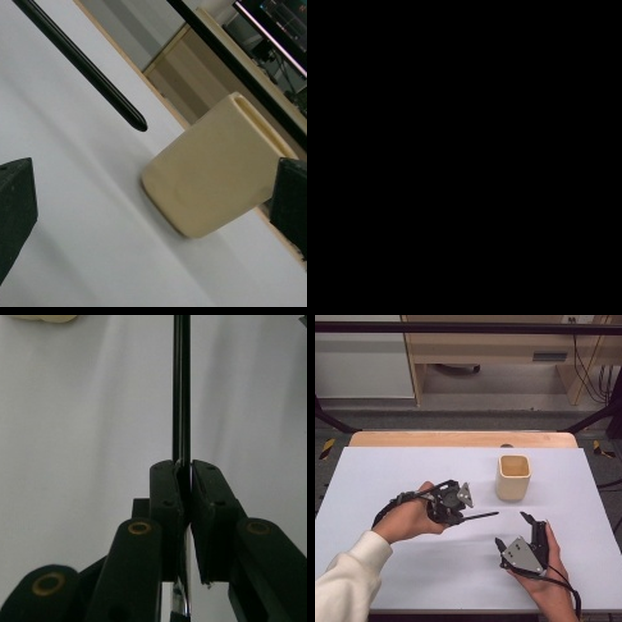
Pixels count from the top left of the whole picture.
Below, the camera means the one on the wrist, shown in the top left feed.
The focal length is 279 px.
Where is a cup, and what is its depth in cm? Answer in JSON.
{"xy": [207, 178], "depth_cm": 21.5}
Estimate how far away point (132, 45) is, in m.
1.492
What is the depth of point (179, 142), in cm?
22.6
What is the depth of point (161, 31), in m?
1.401
